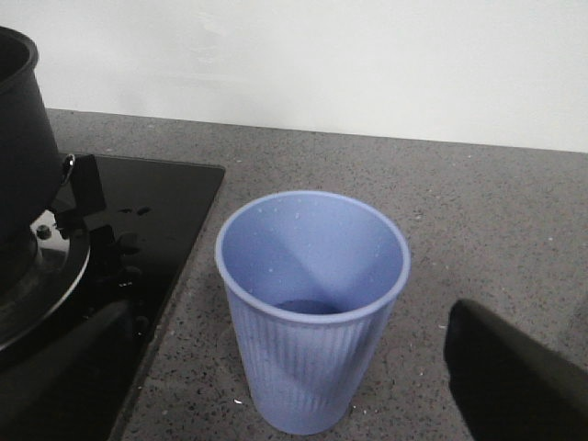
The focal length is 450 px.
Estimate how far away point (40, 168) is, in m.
0.264
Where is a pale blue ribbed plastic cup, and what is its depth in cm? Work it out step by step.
Position in the image: (313, 264)
Edges: (250, 392), (341, 195)
Apparent size = √((341 - 250)² + (392 - 195)²) = 217 px
Physical size ≈ 11.0 cm
Depth = focal length · physical size / apparent size = 450 · 11.0 / 217 = 22.8 cm
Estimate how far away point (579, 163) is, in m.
0.492
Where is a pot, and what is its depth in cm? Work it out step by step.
Position in the image: (29, 158)
Edges: (30, 39), (30, 222)
Apparent size = 222 - 39 = 183 px
Physical size ≈ 11.0 cm
Depth = focal length · physical size / apparent size = 450 · 11.0 / 183 = 27.0 cm
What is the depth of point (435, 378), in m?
0.274
